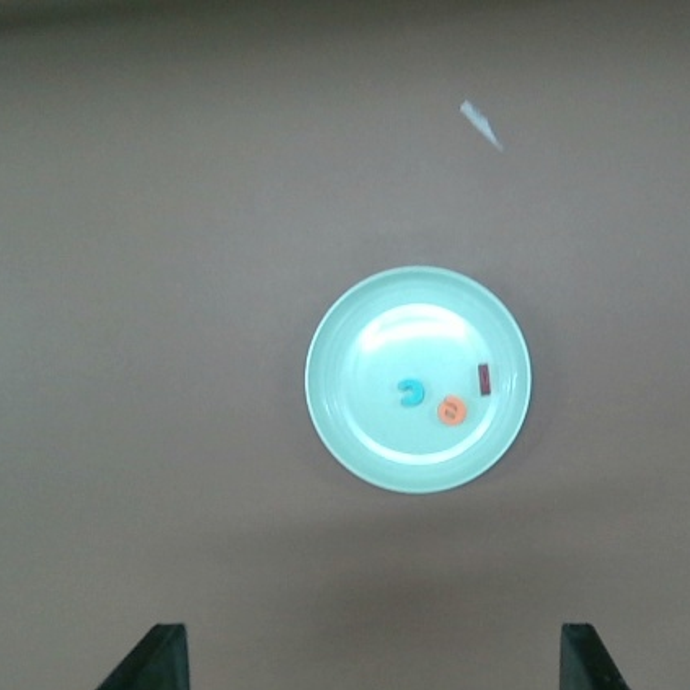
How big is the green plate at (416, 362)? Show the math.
Physical span ≈ 19.7 cm
Opposite edges: (418, 266), (418, 491)
Span in the image = 491 - 266 = 225 px
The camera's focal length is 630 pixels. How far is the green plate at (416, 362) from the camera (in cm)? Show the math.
Distance = focal length · physical span / span in the image = 630 · 19.7 / 225 = 55.2 cm
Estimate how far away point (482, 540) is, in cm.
58.1
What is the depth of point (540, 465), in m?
0.58
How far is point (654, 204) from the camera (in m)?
0.57
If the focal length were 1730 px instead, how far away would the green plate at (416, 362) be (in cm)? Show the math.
Distance = focal length · physical span / span in the image = 1730 · 19.7 / 225 = 151.5 cm
